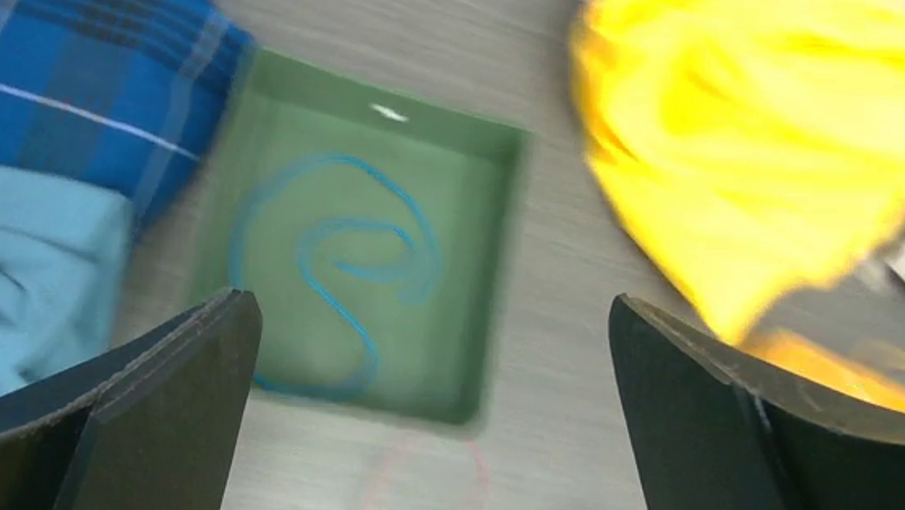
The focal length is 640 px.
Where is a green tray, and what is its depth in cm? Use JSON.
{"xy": [299, 113], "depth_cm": 44.4}
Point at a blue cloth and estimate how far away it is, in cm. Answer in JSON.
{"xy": [80, 62], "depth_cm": 35.5}
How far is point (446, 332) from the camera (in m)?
0.439
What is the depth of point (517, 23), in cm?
51.2
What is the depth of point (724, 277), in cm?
45.7
